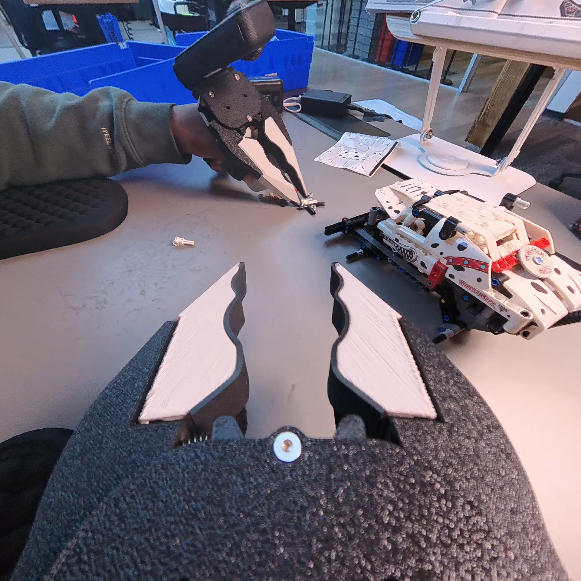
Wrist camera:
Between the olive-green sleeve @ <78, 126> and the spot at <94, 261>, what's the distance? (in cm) 17.2
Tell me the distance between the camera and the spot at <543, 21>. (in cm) 23.9
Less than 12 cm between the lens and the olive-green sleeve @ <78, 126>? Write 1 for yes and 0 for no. 0
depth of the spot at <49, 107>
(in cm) 28.5
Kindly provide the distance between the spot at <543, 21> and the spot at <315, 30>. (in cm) 628.0
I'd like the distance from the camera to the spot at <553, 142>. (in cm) 215.2
